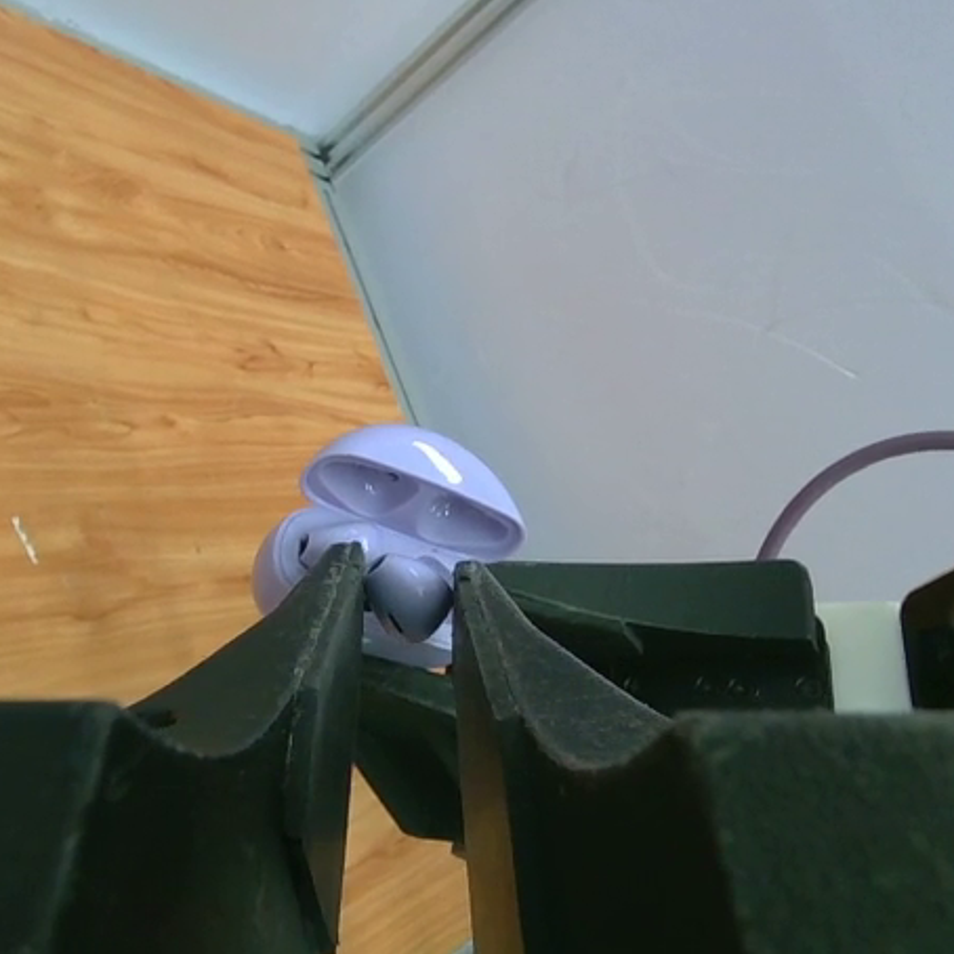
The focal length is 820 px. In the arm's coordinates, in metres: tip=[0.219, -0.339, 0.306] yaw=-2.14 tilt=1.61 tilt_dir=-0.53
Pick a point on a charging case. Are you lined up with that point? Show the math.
Charging case: pixel (400, 478)
Spot straight below the gripper: (383, 588)
Error right in the picture ~ -0.005 m (measured in the arm's xy plane; from this camera angle, the point appears right of the landing spot)
Error up in the picture ~ 0.018 m
Picture right, in the arm's axes = (cos(yaw), sin(yaw)) = (cos(-2.14), sin(-2.14)) = (-0.539, -0.842)
Picture up, in the arm's axes = (-sin(yaw), cos(yaw)) = (0.842, -0.539)
Move = error right * picture right + error up * picture up = -0.005 * (-0.539, -0.842) + 0.018 * (0.842, -0.539) = (0.018, -0.005) m
Goal = tip + move = (0.219, -0.339) + (0.018, -0.005) = (0.237, -0.344) m
Length of the move = sqrt(0.018**2 + (-0.005)**2) = 0.019 m
Lined up (within 0.02 m)? 0.019 < 0.02, so yes
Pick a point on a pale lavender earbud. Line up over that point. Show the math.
Pale lavender earbud: pixel (408, 591)
Spot straight below the gripper: (383, 588)
Error right in the picture ~ 0.006 m
Error up in the picture ~ 0.002 m
Picture right, in the arm's axes = (cos(yaw), sin(yaw)) = (cos(-2.14), sin(-2.14)) = (-0.539, -0.842)
Picture up, in the arm's axes = (-sin(yaw), cos(yaw)) = (0.842, -0.539)
Move = error right * picture right + error up * picture up = 0.006 * (-0.539, -0.842) + 0.002 * (0.842, -0.539) = (-0.002, -0.006) m
Goal = tip + move = (0.219, -0.339) + (-0.002, -0.006) = (0.217, -0.345) m
Length of the move = sqrt((-0.002)**2 + (-0.006)**2) = 0.006 m
Lined up before moving (within 0.02 m)? 0.006 < 0.02, so yes
